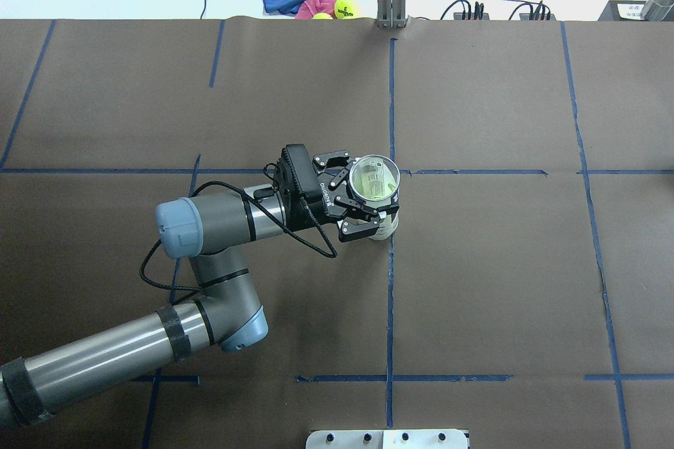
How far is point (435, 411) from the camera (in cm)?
73.6
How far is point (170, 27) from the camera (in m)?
1.03
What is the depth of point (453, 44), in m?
1.02
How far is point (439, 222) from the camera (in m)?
0.86
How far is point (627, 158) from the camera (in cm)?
90.9
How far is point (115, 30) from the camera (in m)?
1.02
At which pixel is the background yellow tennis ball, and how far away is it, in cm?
(343, 9), 112.2 cm
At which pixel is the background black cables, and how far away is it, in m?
(478, 13), 1.106 m
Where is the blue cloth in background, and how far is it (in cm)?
(271, 7), 117.6 cm
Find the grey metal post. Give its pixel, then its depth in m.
(391, 13), 0.991 m
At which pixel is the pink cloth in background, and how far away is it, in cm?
(310, 7), 115.9 cm
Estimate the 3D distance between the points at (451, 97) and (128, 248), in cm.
72.3
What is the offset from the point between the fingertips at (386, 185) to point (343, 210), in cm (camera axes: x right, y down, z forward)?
-6.2, 4.1, -5.5
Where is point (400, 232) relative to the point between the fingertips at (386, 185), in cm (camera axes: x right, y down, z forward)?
2.0, 7.8, 15.2
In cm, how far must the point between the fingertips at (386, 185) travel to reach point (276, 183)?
18.5
